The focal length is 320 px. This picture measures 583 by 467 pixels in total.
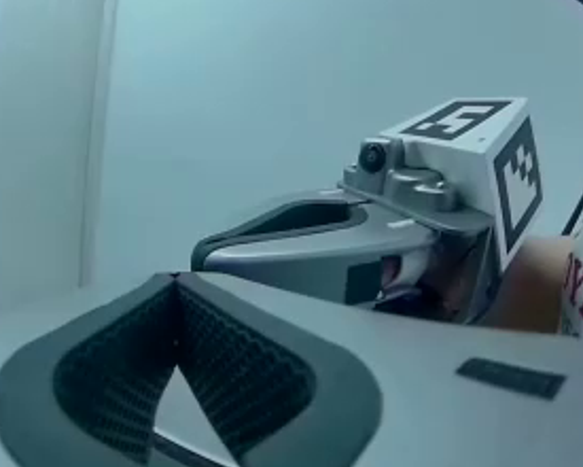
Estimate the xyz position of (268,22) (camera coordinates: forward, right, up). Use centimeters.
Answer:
(79.4, -3.2, 59.1)

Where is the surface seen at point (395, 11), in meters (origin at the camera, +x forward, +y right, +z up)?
(0.730, 0.311, 0.537)

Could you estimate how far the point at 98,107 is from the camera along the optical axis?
0.980m

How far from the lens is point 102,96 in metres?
0.962

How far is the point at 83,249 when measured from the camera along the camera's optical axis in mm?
1117

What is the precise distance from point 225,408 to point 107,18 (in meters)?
1.330

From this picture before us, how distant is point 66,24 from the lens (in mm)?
760

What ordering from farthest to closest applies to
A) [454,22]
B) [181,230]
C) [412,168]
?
[181,230] → [454,22] → [412,168]

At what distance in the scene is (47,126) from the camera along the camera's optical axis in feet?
2.706

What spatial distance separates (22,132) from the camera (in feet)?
2.441

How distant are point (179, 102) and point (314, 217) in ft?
2.912

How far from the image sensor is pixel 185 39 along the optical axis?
851 mm

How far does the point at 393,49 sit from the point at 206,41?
547 mm

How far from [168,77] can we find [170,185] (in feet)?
1.192

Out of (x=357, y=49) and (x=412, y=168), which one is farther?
(x=357, y=49)

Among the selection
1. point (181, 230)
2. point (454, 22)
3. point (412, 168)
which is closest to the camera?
point (412, 168)

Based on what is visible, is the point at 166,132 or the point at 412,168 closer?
the point at 412,168

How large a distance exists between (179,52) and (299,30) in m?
0.399

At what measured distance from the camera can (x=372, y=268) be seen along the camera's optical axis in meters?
0.147

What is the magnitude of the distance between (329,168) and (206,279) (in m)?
0.788

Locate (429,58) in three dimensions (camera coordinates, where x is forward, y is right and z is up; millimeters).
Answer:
(747, 373, 402)

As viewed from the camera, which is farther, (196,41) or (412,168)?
(196,41)

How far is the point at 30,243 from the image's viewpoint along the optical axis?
0.889m
